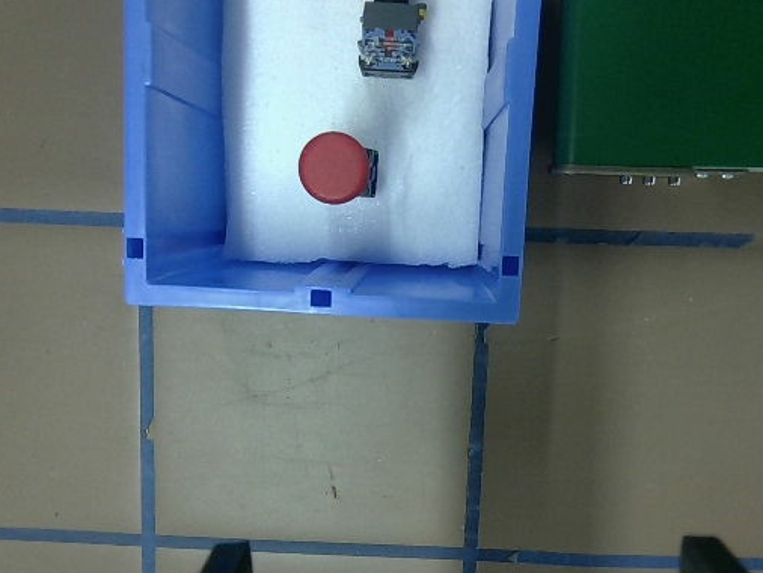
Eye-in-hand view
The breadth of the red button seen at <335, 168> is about 4.0 cm.
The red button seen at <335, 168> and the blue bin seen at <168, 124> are 9.1 cm apart.
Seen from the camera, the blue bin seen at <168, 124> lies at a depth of 37.0 cm.
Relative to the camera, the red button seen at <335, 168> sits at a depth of 37.2 cm.
